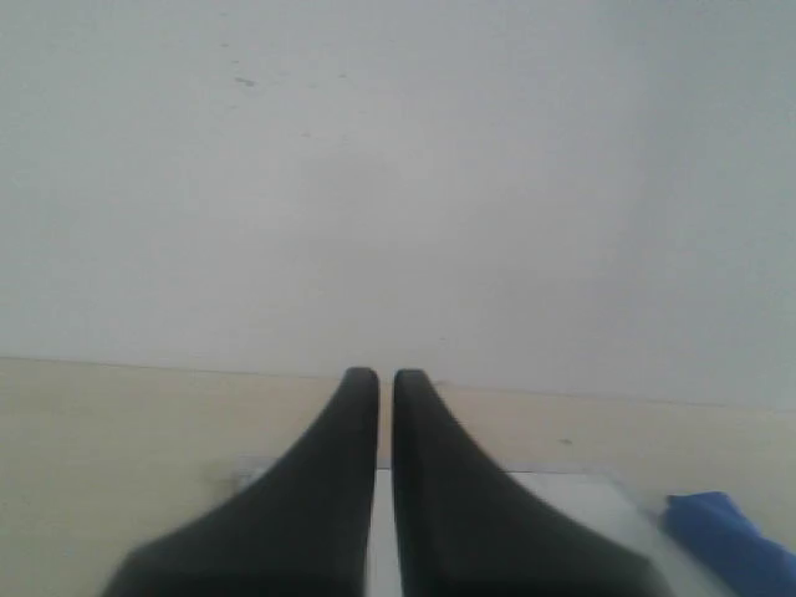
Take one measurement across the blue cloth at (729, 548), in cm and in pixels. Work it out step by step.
Actual size ≈ 5.5 cm
Edges: (711, 570), (752, 523)
Size in pixels = √((752 - 711)² + (570 - 523)²) = 62 px
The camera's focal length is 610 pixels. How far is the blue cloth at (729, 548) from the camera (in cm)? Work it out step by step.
Depth = focal length × actual size / size in pixels = 610 × 5.5 / 62 = 54.1 cm
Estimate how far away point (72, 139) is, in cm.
57.6
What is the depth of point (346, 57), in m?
0.608
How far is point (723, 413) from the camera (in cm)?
87.3
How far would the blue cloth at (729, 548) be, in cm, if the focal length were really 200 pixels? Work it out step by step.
Depth = focal length × actual size / size in pixels = 200 × 5.5 / 62 = 17.7 cm
